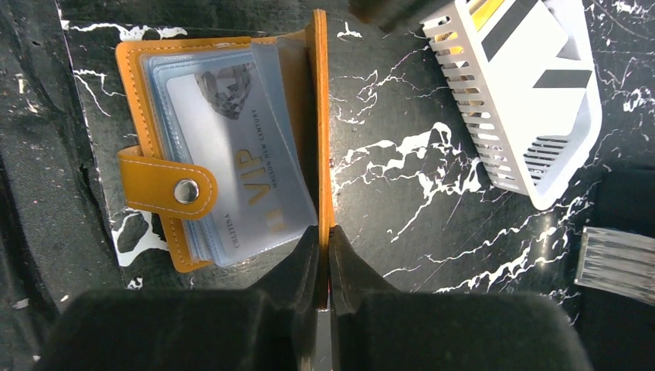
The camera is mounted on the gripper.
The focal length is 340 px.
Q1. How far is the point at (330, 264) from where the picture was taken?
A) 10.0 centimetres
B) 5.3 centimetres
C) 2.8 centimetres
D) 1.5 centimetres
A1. A) 10.0 centimetres

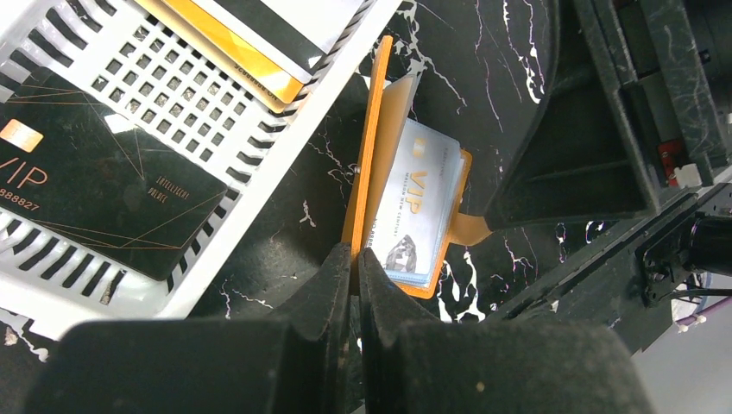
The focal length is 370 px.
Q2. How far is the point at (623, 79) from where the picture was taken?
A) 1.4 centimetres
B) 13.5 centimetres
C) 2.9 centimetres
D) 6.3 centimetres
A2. B) 13.5 centimetres

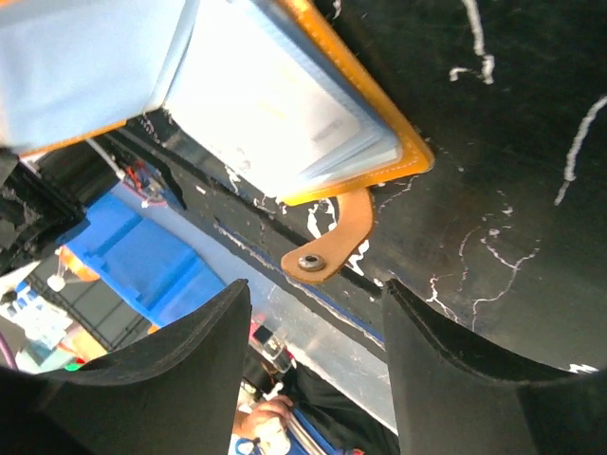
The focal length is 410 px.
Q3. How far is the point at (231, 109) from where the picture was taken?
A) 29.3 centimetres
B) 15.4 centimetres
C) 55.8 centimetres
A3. B) 15.4 centimetres

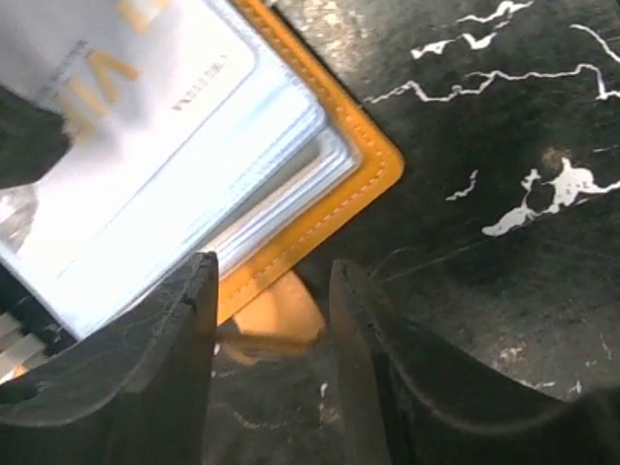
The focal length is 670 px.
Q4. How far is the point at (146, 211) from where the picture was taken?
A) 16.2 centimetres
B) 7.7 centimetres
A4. A) 16.2 centimetres

